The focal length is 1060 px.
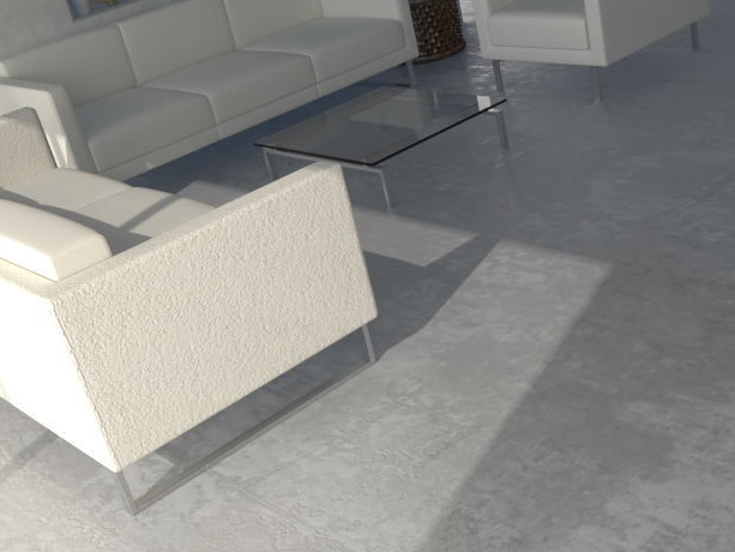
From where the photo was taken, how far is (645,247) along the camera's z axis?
320 cm

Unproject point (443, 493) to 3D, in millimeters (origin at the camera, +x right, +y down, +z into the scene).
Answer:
(166, 480, 2326)

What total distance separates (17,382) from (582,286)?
60.9 inches

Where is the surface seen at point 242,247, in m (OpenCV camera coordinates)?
(-0.29, -0.07, 2.52)

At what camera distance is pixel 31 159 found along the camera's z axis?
13.2 feet

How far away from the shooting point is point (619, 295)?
296cm

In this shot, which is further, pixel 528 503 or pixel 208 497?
pixel 208 497

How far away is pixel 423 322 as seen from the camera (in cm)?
309

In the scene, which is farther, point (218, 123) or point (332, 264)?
point (218, 123)

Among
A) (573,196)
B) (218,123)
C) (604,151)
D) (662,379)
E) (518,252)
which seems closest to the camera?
(662,379)

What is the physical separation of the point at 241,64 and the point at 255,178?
64 cm

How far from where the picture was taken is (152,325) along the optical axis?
7.91 ft

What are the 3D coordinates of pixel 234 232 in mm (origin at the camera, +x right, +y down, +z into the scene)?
(-306, -101, 2500)

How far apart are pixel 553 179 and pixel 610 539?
6.66 ft

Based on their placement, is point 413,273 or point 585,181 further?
point 585,181

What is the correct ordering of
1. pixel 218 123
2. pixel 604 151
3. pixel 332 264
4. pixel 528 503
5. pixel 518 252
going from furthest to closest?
pixel 218 123, pixel 604 151, pixel 518 252, pixel 332 264, pixel 528 503

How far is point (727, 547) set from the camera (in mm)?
1960

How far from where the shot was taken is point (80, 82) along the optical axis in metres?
4.92

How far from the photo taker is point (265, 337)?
2613 mm

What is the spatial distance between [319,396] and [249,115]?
228cm

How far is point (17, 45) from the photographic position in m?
4.97

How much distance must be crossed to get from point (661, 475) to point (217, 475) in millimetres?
1065

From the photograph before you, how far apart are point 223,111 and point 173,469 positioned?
2.37 m
